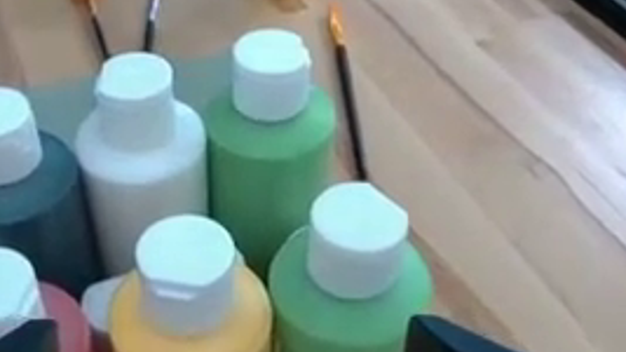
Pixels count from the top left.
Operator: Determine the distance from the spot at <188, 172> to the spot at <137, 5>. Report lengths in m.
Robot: roughly 0.355 metres
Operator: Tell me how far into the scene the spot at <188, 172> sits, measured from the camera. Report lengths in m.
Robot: roughly 0.274 metres
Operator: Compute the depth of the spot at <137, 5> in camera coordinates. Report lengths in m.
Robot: roughly 0.591 metres
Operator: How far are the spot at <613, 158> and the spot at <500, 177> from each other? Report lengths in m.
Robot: roughly 0.071 metres
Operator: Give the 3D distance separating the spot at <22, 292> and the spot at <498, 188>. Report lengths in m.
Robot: roughly 0.332 metres
